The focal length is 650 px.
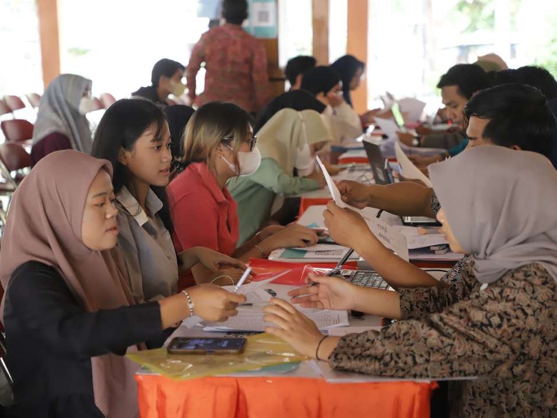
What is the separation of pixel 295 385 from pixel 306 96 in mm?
3439

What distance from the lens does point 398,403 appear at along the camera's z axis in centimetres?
124

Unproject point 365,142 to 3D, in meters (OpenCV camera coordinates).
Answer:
(0.42, -0.32, 3.13)

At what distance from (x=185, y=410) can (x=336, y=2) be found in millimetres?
7276

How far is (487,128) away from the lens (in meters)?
1.99

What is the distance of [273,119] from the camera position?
12.7 feet

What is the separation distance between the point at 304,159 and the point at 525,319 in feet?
9.21

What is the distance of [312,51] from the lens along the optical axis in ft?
24.7

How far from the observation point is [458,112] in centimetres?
358

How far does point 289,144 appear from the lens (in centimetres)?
385

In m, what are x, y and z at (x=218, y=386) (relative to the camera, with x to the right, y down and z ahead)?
(-0.12, 0.34, 1.25)

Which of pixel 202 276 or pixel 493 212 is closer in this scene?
pixel 493 212

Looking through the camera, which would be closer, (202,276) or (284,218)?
(202,276)

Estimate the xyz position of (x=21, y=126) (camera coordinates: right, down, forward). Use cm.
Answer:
(-203, -66, 517)

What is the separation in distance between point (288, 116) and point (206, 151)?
1.47 m

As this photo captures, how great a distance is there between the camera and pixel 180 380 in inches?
47.7

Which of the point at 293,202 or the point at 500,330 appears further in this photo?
the point at 293,202

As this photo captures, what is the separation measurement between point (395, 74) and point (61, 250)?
7597 millimetres

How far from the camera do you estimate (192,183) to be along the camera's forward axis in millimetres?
2362

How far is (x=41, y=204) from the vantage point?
1.39 m

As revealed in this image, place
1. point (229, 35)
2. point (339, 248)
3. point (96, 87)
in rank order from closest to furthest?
1. point (339, 248)
2. point (229, 35)
3. point (96, 87)

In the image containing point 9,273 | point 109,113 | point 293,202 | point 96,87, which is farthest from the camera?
point 96,87

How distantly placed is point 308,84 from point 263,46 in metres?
1.01
